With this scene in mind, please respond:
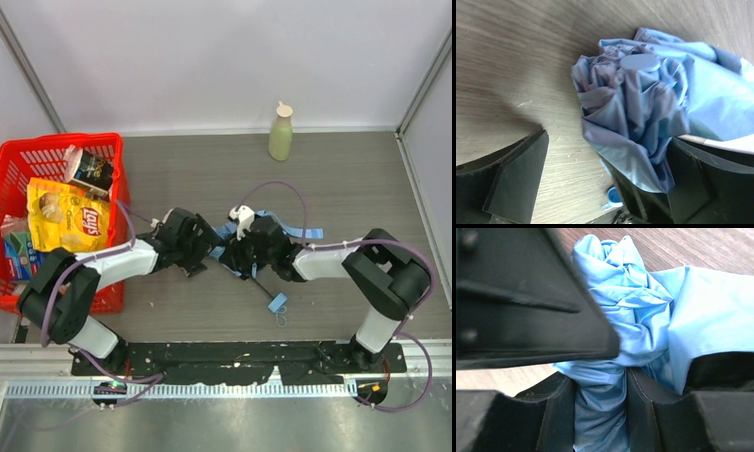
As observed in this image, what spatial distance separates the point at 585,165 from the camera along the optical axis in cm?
22.2

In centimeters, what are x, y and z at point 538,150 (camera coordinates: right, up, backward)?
(-4.7, -2.6, -12.8)

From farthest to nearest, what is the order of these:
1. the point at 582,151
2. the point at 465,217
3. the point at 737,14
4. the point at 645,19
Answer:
the point at 737,14 > the point at 582,151 > the point at 645,19 > the point at 465,217

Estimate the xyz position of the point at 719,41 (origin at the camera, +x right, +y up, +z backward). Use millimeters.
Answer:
(167, 105, -266)

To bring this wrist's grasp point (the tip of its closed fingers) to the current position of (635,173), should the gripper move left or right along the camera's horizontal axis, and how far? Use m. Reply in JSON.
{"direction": "right", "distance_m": 0.021}

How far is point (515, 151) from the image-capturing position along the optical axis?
100 millimetres

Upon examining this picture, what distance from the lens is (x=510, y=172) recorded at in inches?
3.53

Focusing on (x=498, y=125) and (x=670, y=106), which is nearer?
(x=670, y=106)

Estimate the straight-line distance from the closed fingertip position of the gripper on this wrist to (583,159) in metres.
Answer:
0.076

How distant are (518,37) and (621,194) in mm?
147

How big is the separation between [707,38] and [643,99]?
0.197 metres

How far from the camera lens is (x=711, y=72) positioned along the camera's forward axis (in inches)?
5.99

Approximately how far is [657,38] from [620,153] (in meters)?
0.109

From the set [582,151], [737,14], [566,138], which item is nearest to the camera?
[566,138]

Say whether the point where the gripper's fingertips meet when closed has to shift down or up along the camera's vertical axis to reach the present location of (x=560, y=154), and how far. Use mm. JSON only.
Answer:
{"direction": "down", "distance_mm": 23}

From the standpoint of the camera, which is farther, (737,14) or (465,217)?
(737,14)

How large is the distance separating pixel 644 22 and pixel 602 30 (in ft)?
0.143

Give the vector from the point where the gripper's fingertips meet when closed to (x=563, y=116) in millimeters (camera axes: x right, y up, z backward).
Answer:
(-33, 15, -7)

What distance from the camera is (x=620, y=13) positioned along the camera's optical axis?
136 mm

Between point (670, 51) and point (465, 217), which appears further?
point (670, 51)

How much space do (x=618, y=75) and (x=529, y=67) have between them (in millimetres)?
57

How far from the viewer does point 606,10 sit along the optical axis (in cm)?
12.7

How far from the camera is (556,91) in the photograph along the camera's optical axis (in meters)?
0.138

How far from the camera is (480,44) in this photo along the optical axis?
3.69 inches

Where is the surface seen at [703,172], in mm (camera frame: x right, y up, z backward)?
(42, -26, -78)

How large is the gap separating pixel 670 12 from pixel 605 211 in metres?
0.358

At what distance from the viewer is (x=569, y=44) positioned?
0.406 feet
